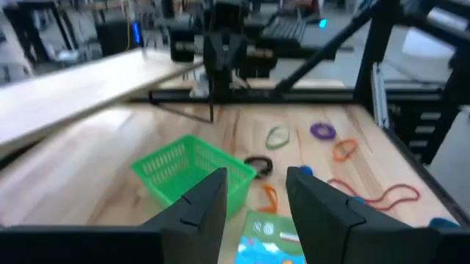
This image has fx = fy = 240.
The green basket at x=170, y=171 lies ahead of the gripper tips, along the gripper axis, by 246 mm.
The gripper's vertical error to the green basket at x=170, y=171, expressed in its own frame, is 133 mm down.
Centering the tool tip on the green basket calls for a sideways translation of 119 mm left.
